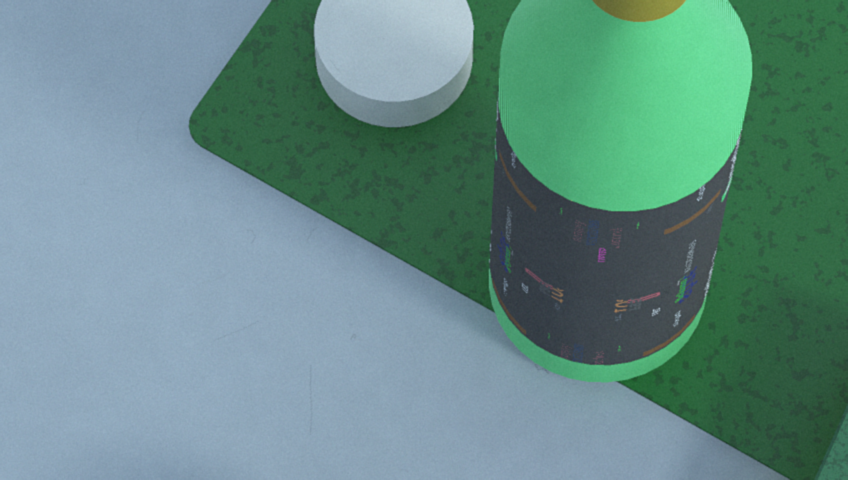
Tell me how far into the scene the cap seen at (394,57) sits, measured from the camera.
1.075 m.
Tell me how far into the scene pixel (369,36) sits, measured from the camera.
1.078 m.
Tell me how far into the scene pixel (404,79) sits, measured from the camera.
1.072 m.
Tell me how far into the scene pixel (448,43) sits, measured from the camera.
1.077 m.
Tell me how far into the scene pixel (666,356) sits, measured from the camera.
1.050 m.
